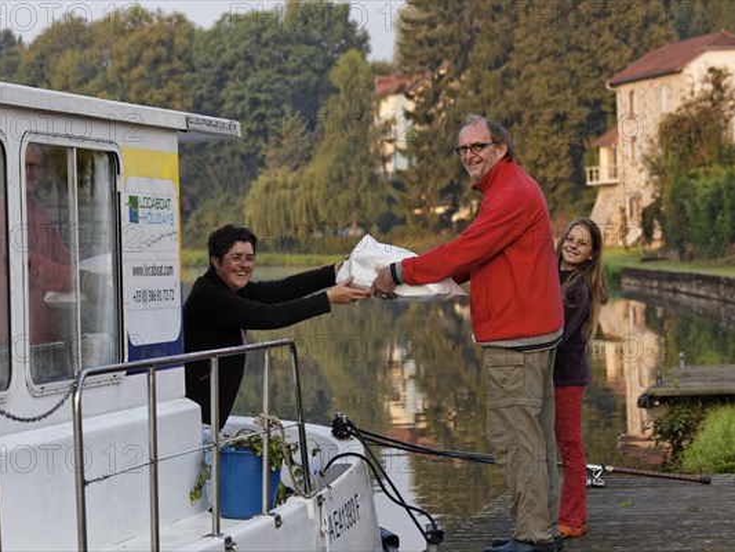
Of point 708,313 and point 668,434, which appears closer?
point 668,434

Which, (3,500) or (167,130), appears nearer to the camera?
(3,500)

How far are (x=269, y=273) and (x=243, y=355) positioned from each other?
4805 cm

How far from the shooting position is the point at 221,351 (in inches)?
241

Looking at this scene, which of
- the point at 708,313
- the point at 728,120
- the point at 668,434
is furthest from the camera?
the point at 728,120

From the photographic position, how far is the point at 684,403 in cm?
1499

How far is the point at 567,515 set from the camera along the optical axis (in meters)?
7.99

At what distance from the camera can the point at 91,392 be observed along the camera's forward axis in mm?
6034

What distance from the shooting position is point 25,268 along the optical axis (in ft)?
18.4

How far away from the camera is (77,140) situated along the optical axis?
19.5 feet

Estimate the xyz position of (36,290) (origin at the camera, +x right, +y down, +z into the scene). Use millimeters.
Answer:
(-1246, 55, 5690)

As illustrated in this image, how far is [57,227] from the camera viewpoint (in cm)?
581

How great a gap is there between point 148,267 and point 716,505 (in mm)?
4148

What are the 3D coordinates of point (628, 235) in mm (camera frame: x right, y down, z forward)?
(11302, -1764, 65578)

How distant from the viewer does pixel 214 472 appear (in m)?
6.10

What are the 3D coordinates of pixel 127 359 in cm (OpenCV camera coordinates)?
(-99, 34, 623)

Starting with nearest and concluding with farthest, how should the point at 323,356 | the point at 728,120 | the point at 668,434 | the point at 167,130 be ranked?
the point at 167,130, the point at 668,434, the point at 323,356, the point at 728,120

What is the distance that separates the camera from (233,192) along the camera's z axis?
7368cm

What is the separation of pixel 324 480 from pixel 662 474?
3.30m

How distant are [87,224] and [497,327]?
1.80 metres

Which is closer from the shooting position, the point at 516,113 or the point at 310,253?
the point at 310,253

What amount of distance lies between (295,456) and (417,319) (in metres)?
32.4

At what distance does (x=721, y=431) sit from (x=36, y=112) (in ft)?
28.7
